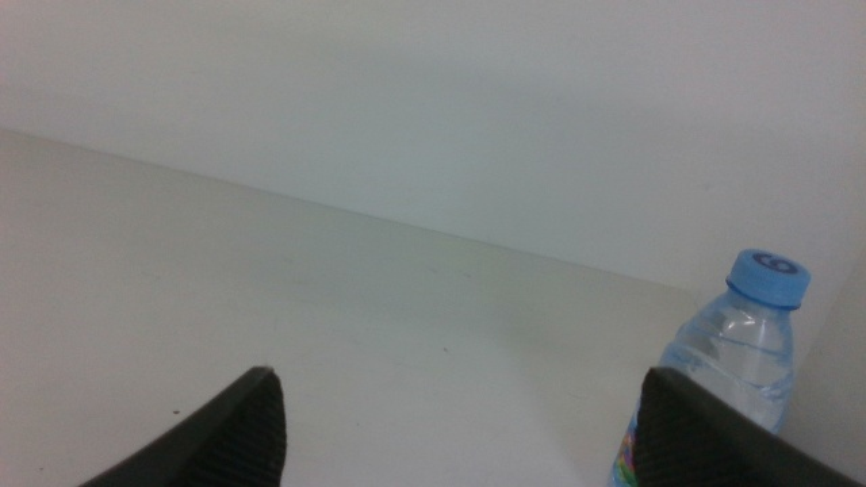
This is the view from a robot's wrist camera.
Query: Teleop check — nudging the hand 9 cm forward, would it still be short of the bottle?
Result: yes
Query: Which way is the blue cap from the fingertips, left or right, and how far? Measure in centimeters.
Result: right: 13.1 cm
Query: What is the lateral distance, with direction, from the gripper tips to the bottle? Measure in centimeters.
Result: right: 12.4 cm
